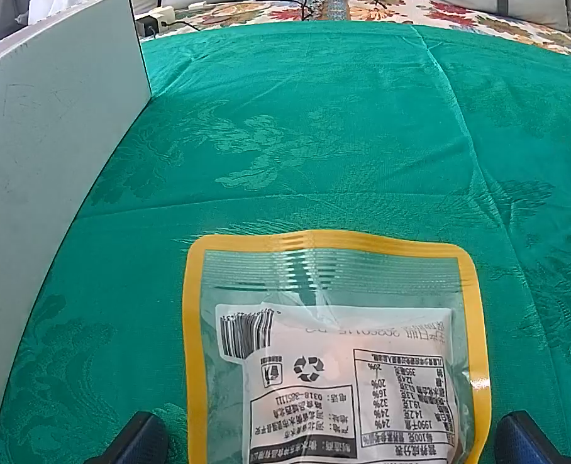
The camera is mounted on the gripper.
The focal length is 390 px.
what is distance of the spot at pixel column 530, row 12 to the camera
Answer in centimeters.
Approximately 90.1 cm.

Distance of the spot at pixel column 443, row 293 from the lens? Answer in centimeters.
13.2 cm or so.

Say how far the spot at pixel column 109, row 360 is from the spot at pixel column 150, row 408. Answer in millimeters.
28 mm

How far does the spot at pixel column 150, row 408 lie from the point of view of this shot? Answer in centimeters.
Roughly 11.3 cm from the viewpoint.

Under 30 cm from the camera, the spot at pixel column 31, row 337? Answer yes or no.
yes

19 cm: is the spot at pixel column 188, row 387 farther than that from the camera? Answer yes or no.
no

